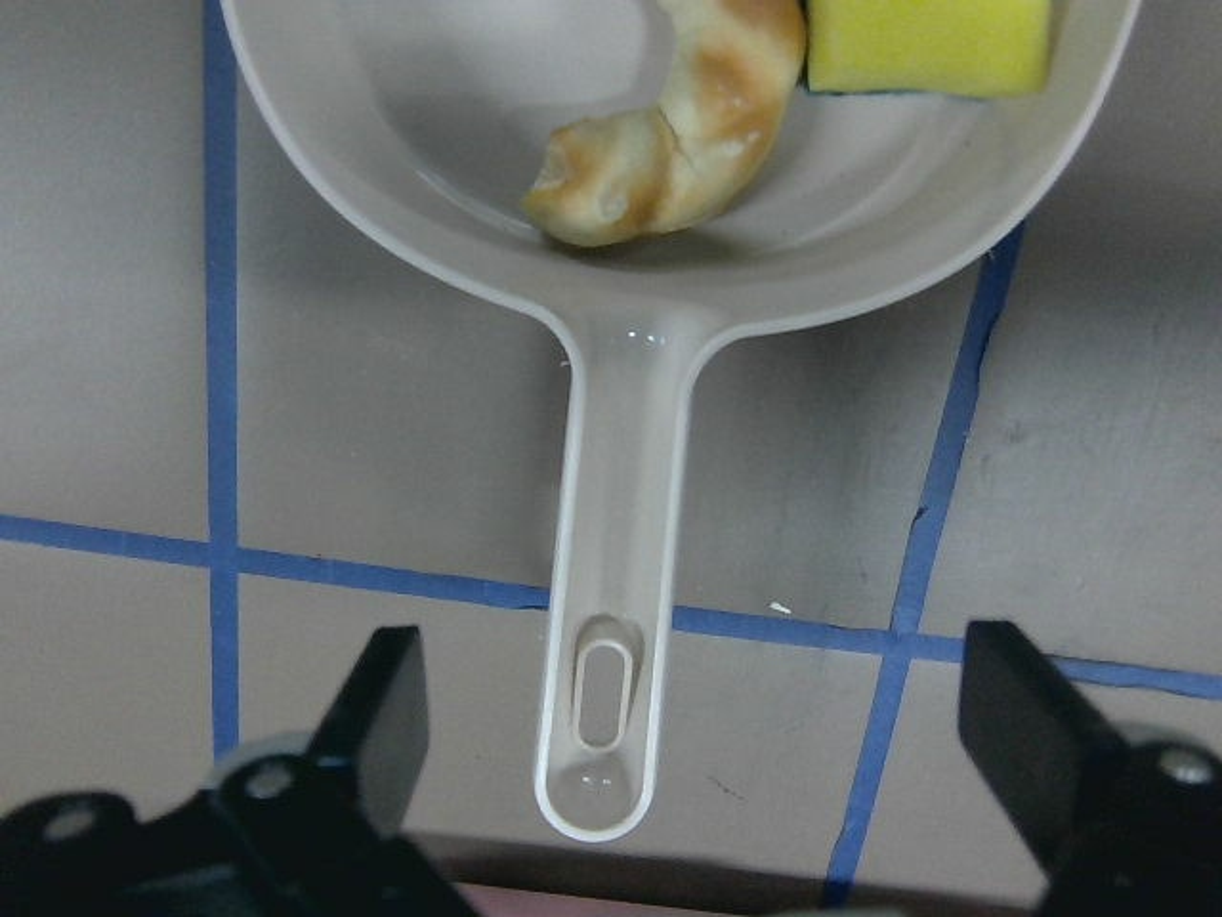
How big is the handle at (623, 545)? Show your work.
Real size ≈ 14.1 cm
Endpoints: (604, 838), (640, 310)
Size in the image = √((640 − 604)² + (838 − 310)²) = 529 px
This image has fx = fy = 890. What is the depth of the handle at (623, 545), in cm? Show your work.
Distance = focal length × real size / size in the image = 890 × 14.1 / 529 = 23.7 cm
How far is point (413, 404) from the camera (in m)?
0.293
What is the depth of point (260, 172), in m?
0.272
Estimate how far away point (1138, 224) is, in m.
0.271
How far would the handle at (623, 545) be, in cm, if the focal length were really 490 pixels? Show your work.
Distance = focal length × real size / size in the image = 490 × 14.1 / 529 = 13.1 cm
